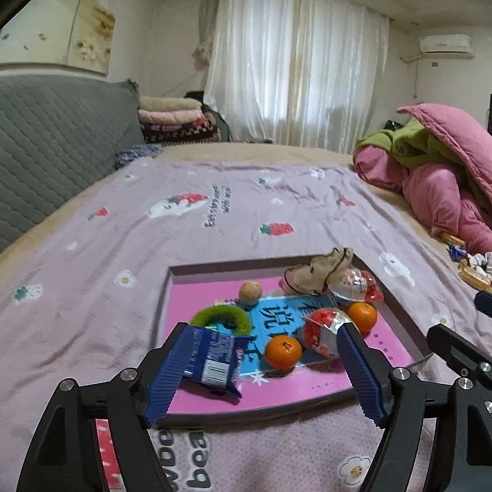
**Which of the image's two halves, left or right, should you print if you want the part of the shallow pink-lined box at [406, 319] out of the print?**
left

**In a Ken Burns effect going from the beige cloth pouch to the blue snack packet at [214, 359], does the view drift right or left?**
left

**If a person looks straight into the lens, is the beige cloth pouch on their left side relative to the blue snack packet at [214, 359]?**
yes

